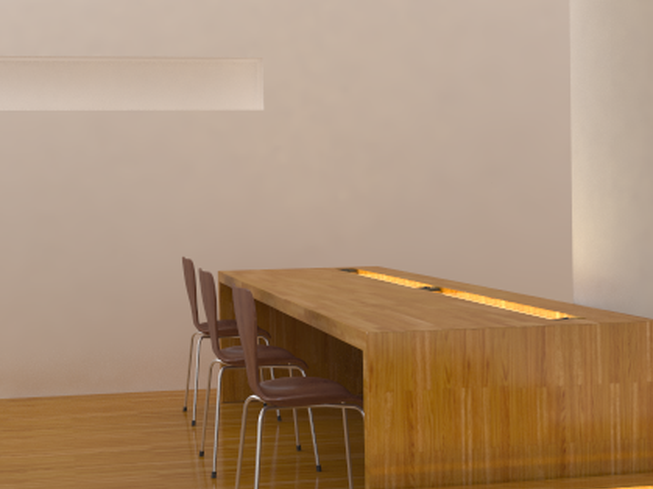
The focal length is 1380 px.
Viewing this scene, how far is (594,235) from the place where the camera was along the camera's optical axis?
3.98 m

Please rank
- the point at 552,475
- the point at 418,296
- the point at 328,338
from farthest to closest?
the point at 328,338 > the point at 418,296 > the point at 552,475

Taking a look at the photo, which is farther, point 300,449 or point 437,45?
point 437,45

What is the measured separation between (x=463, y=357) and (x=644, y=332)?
47 centimetres

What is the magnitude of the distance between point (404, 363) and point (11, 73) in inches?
163

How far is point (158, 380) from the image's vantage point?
6.85 metres

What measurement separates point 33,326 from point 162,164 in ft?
3.29

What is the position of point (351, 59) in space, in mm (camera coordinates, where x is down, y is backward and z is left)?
(-932, -6988, -128)

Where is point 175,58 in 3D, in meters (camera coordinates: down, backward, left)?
(-0.92, -6.89, 0.75)

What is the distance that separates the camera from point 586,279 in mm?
4013

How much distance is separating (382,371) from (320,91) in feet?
12.5

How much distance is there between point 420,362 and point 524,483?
39 centimetres

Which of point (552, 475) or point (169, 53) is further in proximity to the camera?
point (169, 53)

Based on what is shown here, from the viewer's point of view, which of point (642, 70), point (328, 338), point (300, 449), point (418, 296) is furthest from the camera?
point (328, 338)

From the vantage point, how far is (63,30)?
6719mm

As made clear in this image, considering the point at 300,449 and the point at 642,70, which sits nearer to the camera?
the point at 642,70

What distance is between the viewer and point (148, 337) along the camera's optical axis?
684 centimetres

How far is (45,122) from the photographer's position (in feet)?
22.0

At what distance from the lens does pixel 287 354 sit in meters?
5.01

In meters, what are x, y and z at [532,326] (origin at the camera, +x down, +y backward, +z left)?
(0.20, -3.37, -0.51)

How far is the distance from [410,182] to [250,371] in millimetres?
3321

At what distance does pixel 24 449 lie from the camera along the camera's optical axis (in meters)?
5.30

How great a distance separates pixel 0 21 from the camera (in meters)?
6.67
